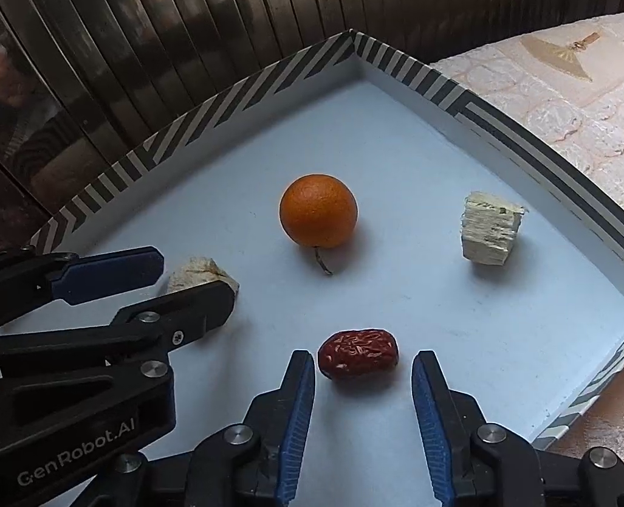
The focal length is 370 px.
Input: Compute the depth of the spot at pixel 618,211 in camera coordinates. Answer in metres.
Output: ~0.106 metres
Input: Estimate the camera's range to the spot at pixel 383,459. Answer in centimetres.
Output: ~11.9 centimetres
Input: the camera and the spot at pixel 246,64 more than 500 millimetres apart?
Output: no
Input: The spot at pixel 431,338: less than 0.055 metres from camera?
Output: no
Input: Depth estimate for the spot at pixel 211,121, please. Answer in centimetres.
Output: ~20.8 centimetres
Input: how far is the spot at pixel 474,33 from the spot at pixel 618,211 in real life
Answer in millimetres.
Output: ~373 millimetres
